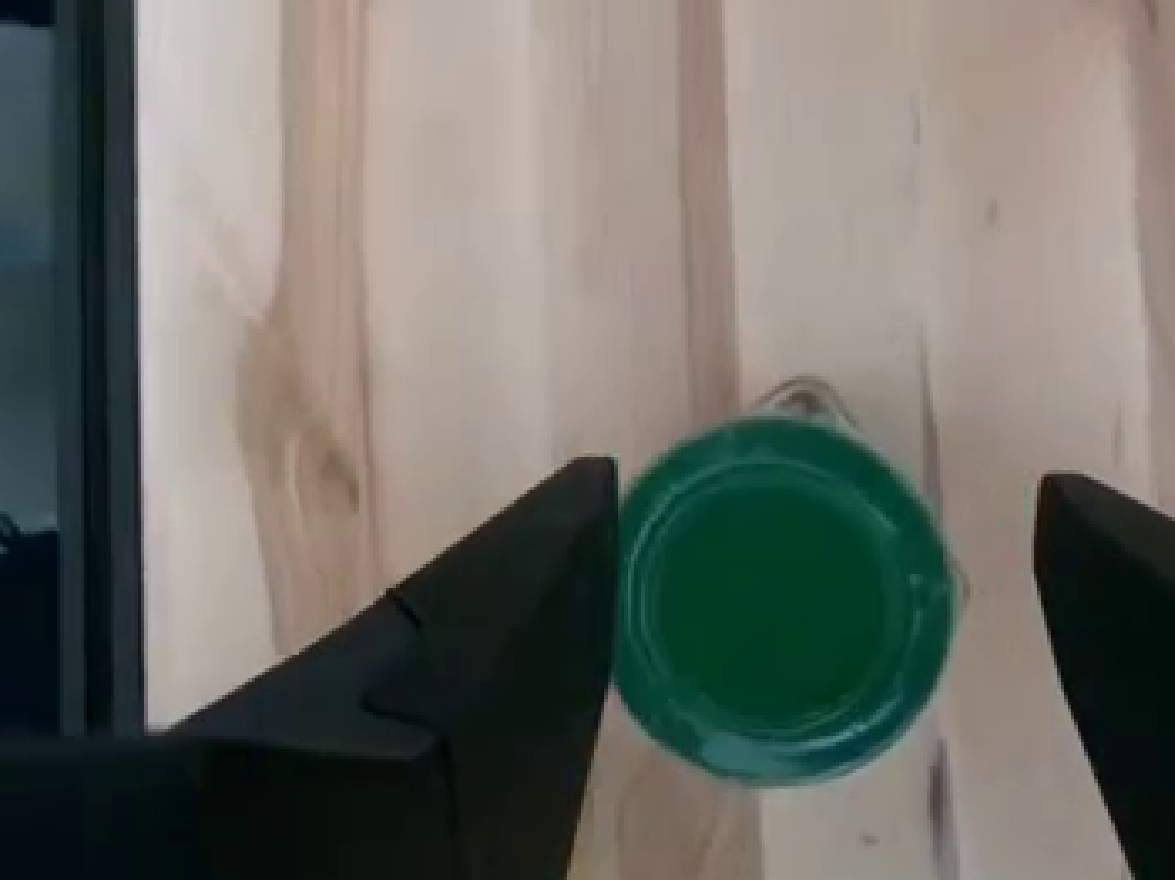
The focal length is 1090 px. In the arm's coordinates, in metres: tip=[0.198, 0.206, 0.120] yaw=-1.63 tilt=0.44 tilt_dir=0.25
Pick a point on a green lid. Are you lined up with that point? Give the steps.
Green lid: pixel (780, 596)
Spot straight below the gripper: (848, 490)
Offset right in the image ≈ -0.008 m
Offset up in the image ≈ -0.014 m
Image right, in the arm's axes = (cos(yaw), sin(yaw)) = (cos(-1.63), sin(-1.63)) = (-0.059, -0.998)
Image up, in the arm's axes = (-sin(yaw), cos(yaw)) = (0.998, -0.059)
Move = offset right × image right + offset up × image up = -0.008 × (-0.059, -0.998) + (-0.014) × (0.998, -0.059) = (-0.013, 0.009) m
New position = tip + move = (0.198, 0.206) + (-0.013, 0.009) = (0.185, 0.215) m
Distance to move = √((-0.013)² + 0.009²) = 0.016 m
Lined up (within 0.02 m)? 0.016 < 0.02, so yes
